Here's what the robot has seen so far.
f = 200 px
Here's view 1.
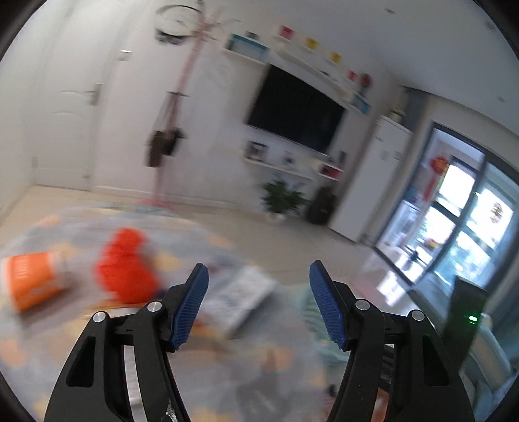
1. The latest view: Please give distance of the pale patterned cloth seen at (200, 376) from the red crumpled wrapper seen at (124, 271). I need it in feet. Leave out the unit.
0.5
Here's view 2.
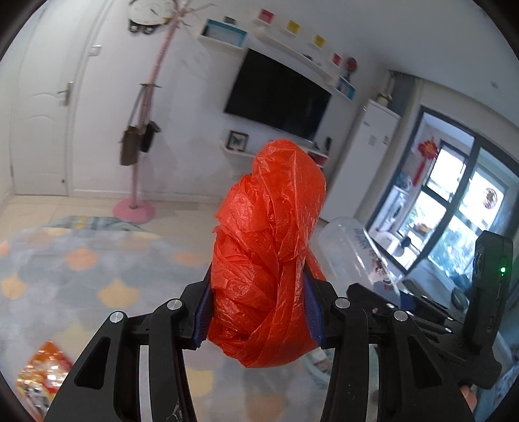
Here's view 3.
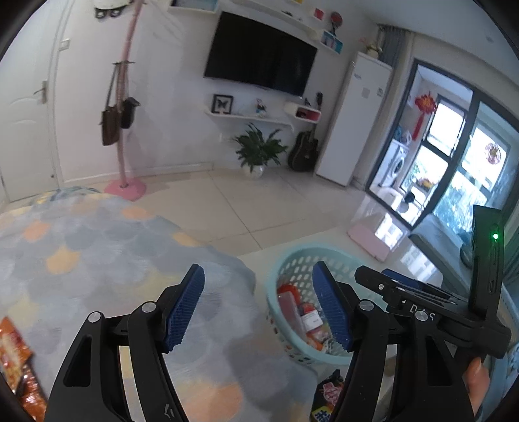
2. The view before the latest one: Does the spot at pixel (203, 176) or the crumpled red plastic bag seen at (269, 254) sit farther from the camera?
spot at pixel (203, 176)
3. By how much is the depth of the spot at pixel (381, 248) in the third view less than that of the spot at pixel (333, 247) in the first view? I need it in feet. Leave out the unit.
4.4
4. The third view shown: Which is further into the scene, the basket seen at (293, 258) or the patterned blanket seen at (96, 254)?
basket
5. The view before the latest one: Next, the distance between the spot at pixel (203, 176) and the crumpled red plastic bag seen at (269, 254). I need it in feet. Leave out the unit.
5.9
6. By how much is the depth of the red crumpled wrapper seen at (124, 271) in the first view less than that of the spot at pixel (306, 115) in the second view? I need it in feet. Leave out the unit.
5.4
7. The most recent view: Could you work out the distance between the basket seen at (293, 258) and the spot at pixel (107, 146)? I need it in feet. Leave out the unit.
5.4
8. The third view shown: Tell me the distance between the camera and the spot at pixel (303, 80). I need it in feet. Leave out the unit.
5.6
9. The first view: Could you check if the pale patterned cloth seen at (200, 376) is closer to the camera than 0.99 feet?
yes
